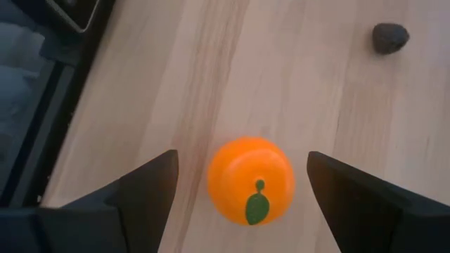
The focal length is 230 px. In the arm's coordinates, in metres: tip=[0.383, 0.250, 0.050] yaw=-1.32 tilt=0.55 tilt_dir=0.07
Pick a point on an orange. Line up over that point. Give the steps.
Orange: pixel (250, 180)
Going straight down, the gripper lands at: (242, 162)
Error right in the image: about 0.005 m
Error up in the image: about -0.009 m
Image right, in the arm's axes = (cos(yaw), sin(yaw)) = (cos(-1.32), sin(-1.32)) = (0.248, -0.969)
Image up, in the arm's axes = (-sin(yaw), cos(yaw)) = (0.969, 0.248)
Move = error right * image right + error up * image up = 0.005 * (0.248, -0.969) + (-0.009) * (0.969, 0.248) = (-0.007, -0.007) m
New position = tip + move = (0.383, 0.250) + (-0.007, -0.007) = (0.376, 0.243) m
Length of the move = sqrt((-0.007)^2 + (-0.007)^2) = 0.010 m
Lined up to begin with (within 0.02 m)? 0.010 < 0.02, so yes
